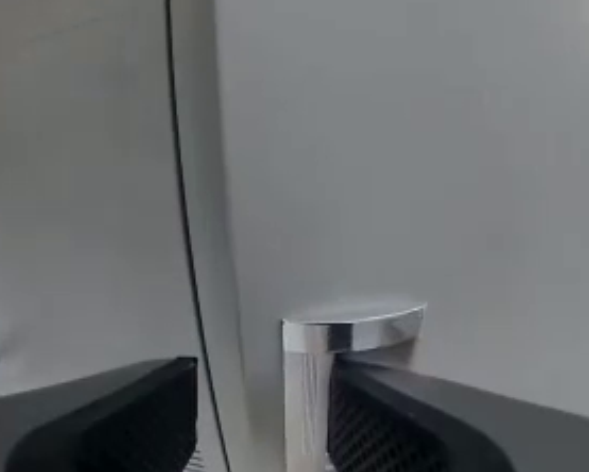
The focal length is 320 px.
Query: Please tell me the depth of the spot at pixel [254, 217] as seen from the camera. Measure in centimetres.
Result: Roughly 13.3 cm from the viewpoint.
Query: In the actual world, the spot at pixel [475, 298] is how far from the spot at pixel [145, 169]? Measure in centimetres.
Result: That's roughly 15.6 cm.
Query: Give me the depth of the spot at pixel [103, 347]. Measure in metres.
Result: Estimated at 0.182 m.
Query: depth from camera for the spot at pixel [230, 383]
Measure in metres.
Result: Approximately 0.175 m.
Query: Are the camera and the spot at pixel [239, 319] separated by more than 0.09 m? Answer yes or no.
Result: Yes.
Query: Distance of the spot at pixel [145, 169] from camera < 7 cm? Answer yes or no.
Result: No.
